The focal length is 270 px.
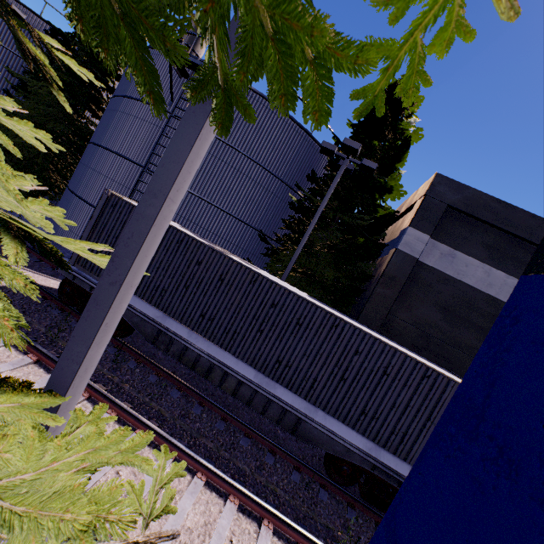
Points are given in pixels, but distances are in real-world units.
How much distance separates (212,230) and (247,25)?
14231mm

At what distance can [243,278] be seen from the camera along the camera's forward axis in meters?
7.67

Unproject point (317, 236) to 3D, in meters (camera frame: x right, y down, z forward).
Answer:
(2.41, -1.87, 14.41)

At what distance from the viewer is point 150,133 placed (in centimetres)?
1419

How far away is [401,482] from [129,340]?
8751mm

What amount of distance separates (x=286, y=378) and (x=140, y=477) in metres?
3.79

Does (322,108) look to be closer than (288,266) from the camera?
Yes

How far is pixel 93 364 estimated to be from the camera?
6.64 feet

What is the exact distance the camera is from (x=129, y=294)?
2000 millimetres

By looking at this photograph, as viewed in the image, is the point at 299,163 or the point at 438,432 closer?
the point at 438,432

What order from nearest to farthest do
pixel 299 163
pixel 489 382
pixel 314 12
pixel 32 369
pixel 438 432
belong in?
pixel 314 12, pixel 489 382, pixel 438 432, pixel 32 369, pixel 299 163

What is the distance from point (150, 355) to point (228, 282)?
12.4 feet

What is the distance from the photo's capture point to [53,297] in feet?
29.2

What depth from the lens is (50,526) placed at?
3.66 ft

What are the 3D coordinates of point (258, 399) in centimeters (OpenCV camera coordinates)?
(-36, 344, 736)

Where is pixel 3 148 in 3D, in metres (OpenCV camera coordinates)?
(-15.96, -7.36, 16.19)

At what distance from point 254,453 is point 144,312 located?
4872 mm

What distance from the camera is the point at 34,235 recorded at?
5.46 feet

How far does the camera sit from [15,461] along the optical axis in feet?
4.23

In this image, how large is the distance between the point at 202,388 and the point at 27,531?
800 cm

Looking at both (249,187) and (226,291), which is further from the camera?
(249,187)

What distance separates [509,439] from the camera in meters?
0.69

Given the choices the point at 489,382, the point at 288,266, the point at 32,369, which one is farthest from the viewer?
the point at 288,266
